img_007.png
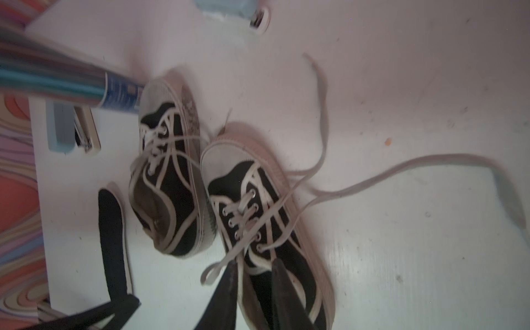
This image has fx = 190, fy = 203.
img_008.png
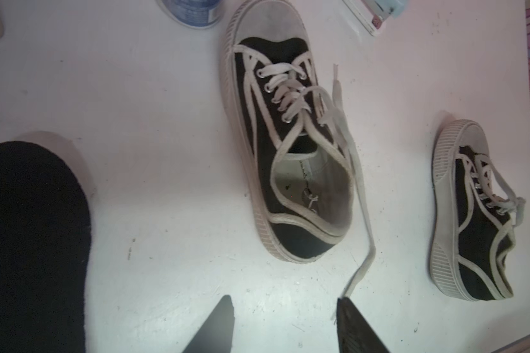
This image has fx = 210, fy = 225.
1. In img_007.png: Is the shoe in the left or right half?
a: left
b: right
a: left
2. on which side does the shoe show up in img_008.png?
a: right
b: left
a: right
